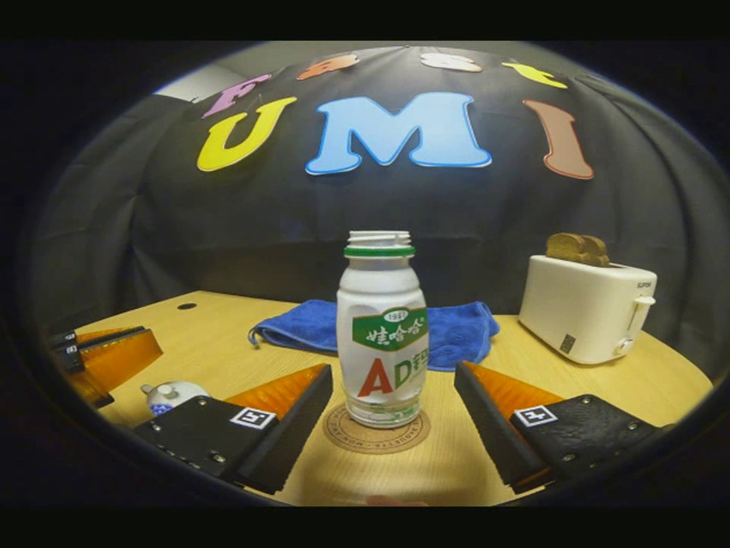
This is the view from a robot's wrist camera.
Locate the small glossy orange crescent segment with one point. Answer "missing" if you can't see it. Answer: missing
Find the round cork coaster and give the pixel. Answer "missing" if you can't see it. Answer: (377, 435)
